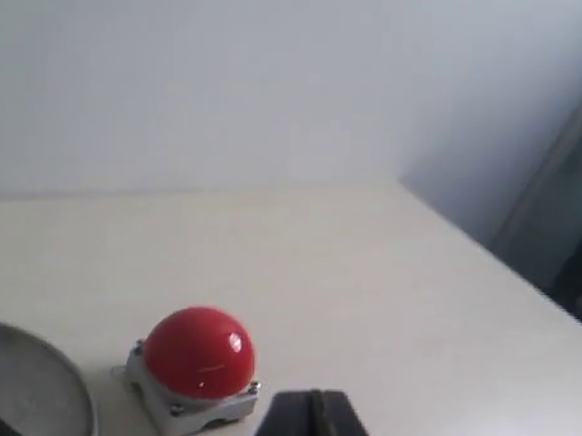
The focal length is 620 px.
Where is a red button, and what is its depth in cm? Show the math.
Pixel: (198, 351)
Edges: (144, 353), (253, 353)
Apparent size = 253 - 144 = 109 px
Real size: about 8.5 cm
Depth = focal length * real size / apparent size = 620 * 8.5 / 109 = 48.3 cm
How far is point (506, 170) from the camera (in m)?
1.353
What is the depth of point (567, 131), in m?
1.399
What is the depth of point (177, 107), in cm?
70.9
